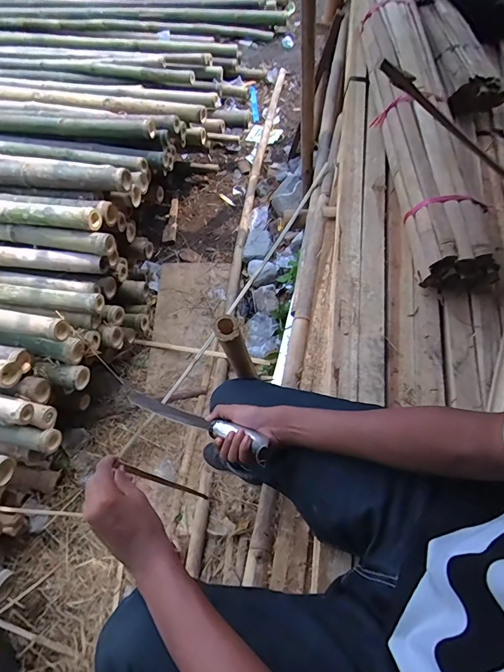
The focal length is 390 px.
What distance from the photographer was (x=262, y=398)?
666mm

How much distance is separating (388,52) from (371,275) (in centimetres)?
67.4

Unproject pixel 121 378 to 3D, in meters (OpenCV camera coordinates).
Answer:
(-0.564, 0.185, 1.679)

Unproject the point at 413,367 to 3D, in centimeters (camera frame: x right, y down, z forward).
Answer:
(30.8, 6.1, 74.2)

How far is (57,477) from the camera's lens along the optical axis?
1.472 meters

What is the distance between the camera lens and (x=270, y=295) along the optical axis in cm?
172.0

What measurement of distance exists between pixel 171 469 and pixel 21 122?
1.626 meters

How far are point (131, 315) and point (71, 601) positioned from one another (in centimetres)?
102.9

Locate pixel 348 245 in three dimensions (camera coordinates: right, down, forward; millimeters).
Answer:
(215, -201, 859)

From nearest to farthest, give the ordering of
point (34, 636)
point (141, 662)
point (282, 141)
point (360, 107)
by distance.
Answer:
1. point (141, 662)
2. point (360, 107)
3. point (34, 636)
4. point (282, 141)

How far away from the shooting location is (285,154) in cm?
245.7

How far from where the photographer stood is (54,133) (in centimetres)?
164.8

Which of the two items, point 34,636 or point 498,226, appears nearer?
point 498,226

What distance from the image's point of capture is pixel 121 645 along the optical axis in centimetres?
40.3

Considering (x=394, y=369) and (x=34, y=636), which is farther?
(x=34, y=636)

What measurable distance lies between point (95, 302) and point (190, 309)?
53.1cm

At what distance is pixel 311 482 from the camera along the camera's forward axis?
0.547 m

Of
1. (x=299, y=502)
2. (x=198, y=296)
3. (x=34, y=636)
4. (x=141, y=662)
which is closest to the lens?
(x=141, y=662)

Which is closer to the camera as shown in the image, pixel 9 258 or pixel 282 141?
pixel 9 258

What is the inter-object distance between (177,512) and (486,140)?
1495mm

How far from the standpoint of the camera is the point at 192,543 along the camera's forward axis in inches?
51.77

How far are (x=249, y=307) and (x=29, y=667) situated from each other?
57.83 inches

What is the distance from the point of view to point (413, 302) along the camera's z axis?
2.655 feet
